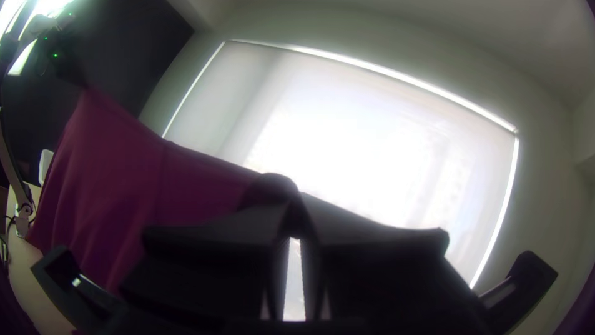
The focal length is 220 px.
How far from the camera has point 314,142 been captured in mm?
945

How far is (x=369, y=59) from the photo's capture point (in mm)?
944

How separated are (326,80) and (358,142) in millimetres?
363

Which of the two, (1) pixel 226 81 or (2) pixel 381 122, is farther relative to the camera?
(1) pixel 226 81

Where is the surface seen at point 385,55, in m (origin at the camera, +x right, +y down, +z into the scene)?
(0.456, -0.558, 0.923)

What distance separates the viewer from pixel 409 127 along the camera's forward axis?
0.832 m

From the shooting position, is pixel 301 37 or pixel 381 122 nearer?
pixel 381 122

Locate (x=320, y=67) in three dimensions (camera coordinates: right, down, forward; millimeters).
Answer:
(122, -515, 1027)

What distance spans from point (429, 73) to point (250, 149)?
0.975 meters

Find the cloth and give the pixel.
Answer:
(141, 180)

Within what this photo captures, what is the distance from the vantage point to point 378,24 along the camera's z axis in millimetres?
976

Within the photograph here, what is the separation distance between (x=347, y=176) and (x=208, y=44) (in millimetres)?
1435

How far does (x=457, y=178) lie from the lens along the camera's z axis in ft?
2.364

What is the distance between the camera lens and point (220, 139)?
3.627 ft

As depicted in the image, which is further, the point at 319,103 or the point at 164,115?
the point at 164,115

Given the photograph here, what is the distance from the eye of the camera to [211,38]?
4.553 ft

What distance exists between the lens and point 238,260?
3.8 centimetres

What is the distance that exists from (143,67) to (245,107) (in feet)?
3.735
